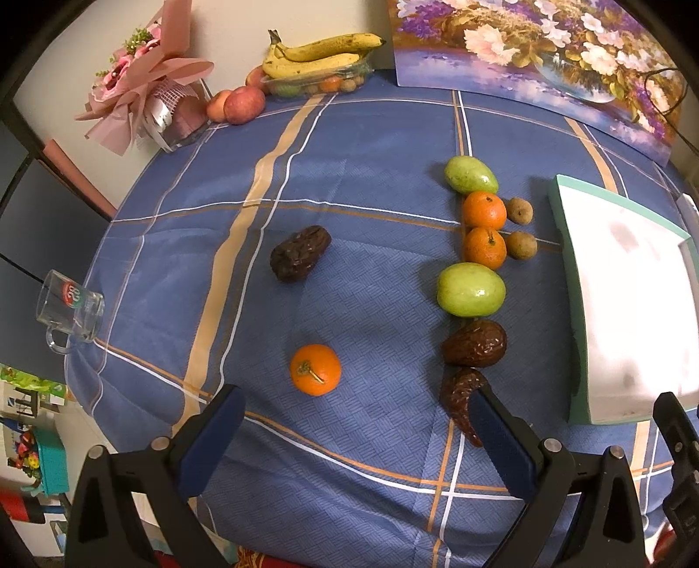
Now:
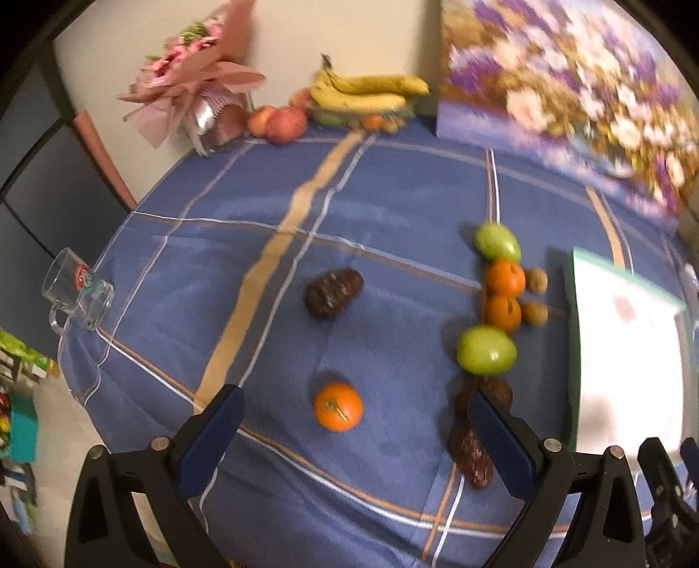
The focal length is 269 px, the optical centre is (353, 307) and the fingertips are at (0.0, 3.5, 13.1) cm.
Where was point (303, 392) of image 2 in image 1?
[281, 360]
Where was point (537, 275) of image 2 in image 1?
[519, 204]
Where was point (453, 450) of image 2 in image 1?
[445, 403]
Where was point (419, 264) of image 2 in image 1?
[388, 212]
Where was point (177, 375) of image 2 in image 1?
[166, 366]
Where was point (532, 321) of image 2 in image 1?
[519, 253]
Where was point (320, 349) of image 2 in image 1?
[293, 313]
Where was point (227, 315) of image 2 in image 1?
[204, 296]
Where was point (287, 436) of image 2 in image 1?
[270, 408]
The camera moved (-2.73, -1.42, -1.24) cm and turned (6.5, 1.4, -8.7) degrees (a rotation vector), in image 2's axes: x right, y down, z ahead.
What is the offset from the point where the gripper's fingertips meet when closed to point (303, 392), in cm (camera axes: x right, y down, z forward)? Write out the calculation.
In image 1: (281, 360)
Lens distortion: small
With the camera's turn undone = (281, 360) rotated by (-6.5, -1.4, 8.7) degrees = (262, 380)
Shift in x = 262 - 303 = -41 px
Pixels from centre = 262 - 353 = -91 px
Depth = (focal length * move right - pixels from centre * move ahead) / shift = (269 * (-2.73) - (-91) * (-1.24)) / (-41) = (-734.37 - 112.84) / (-41) = -847.21 / (-41) = 20.7 cm
Right of the camera ~ -4.0 cm
Down from the camera ~ 6.9 cm
From the fingertips = (right, down, depth) - fingertips = (-4.0, 6.9, 20.7) - (0.0, 3.5, 13.1) = (-4.0, 3.4, 7.6) cm
Between the fingers? no
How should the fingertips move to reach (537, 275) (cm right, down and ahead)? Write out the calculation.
In image 1: (519, 204)
Lens distortion: too large to triangulate
Depth by eye ~ 21.7 cm
Right of the camera ~ 18.0 cm
Down from the camera ~ -3.1 cm
From the fingertips = (right, down, depth) - fingertips = (18.0, -3.1, 21.7) - (0.0, 3.5, 13.1) = (18.0, -6.6, 8.6) cm
Between the fingers? no
